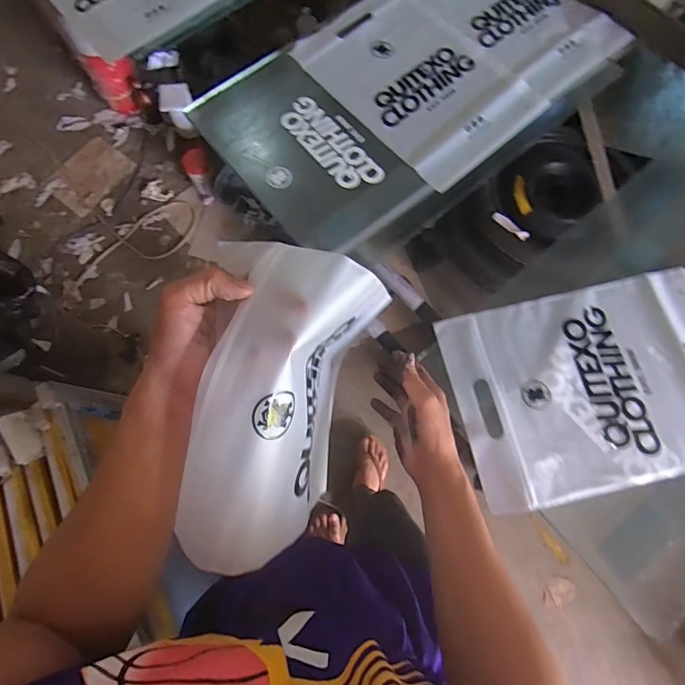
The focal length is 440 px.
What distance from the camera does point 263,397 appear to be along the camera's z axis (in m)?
0.296

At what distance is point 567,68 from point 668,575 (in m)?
0.732

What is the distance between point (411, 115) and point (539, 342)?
0.403m

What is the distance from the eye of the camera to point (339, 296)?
12.11 inches

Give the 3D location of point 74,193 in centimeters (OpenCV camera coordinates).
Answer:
(-100.8, -56.2, 160.7)

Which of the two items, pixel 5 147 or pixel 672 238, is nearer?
pixel 672 238

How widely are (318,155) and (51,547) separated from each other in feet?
1.945

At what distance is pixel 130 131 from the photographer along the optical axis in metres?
1.681

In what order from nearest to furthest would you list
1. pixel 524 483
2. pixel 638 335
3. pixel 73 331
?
pixel 524 483, pixel 638 335, pixel 73 331

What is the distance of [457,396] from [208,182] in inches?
50.41

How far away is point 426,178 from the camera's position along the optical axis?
0.666m

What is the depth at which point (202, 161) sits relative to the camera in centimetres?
146.3

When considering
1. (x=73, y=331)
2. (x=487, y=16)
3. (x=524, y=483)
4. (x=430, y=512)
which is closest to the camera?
(x=430, y=512)

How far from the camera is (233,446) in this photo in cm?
30.1

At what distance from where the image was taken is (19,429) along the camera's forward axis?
2.117 feet

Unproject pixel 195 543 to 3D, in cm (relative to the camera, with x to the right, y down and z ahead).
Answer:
(-10.9, 14.9, 32.6)

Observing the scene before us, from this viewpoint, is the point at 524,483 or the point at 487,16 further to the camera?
the point at 487,16

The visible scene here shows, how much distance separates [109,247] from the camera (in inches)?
61.86

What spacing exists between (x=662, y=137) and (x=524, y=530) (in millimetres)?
1097

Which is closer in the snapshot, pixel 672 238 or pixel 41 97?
pixel 672 238

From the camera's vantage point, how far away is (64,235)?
157.2 centimetres

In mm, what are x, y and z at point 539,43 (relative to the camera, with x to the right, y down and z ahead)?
(326, -496, 719)

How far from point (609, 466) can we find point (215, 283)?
0.519 m
